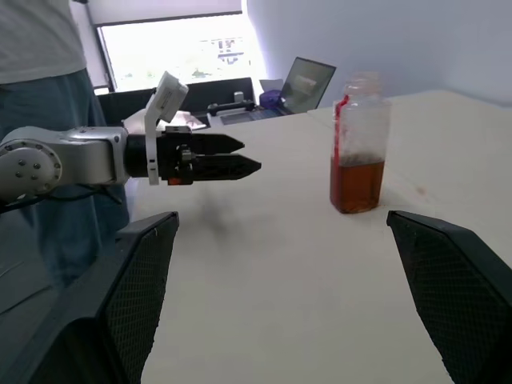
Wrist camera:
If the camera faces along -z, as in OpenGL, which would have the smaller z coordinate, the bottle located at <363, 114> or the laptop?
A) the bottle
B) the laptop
B) the laptop
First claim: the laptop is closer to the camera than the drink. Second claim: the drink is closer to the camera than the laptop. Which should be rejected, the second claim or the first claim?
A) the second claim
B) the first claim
B) the first claim
